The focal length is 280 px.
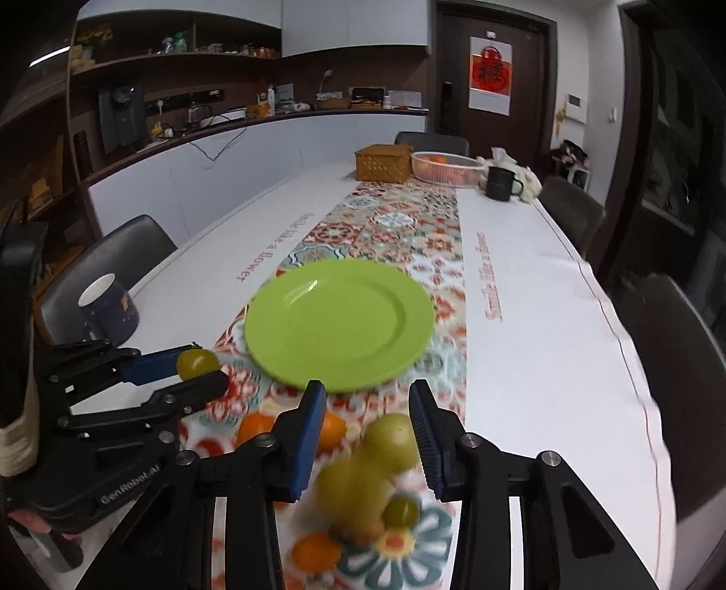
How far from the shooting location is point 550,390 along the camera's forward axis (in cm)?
24.9

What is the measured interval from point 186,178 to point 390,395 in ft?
3.97

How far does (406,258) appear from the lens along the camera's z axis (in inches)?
17.48

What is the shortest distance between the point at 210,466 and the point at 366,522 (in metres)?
0.12

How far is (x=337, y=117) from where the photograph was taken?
61.69 inches

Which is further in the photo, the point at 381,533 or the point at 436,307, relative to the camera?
the point at 436,307

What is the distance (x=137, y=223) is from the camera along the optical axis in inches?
17.64

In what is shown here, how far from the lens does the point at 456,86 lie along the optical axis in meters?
1.56

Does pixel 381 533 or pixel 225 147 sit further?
pixel 225 147

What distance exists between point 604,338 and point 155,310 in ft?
2.27

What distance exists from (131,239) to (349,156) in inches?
65.22

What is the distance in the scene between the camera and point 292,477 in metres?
0.07

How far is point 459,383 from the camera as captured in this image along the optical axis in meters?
0.26

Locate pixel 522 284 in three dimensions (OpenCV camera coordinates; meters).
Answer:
(0.245, -0.045, 0.394)

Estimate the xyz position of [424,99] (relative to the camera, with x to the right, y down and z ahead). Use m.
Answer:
(0.407, -1.531, 1.550)

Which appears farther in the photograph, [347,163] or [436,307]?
[347,163]

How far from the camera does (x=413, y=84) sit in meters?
1.50
